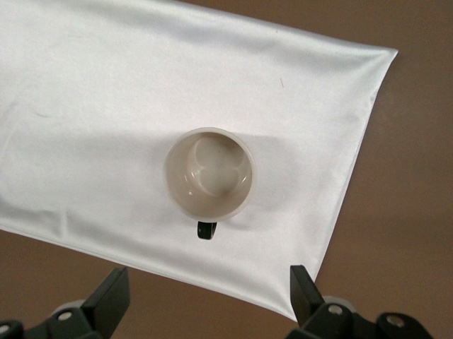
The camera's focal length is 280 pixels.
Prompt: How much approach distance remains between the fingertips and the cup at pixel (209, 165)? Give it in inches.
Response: 7.7 inches

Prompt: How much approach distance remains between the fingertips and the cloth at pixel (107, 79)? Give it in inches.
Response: 8.2 inches

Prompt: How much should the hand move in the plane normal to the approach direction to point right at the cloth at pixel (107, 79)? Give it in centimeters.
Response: left: 14.3 centimeters / up: 15.5 centimeters

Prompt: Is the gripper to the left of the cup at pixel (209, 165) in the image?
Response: no

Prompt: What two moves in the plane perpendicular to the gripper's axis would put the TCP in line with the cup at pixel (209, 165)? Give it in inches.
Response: left: 0.4 inches / up: 1.7 inches

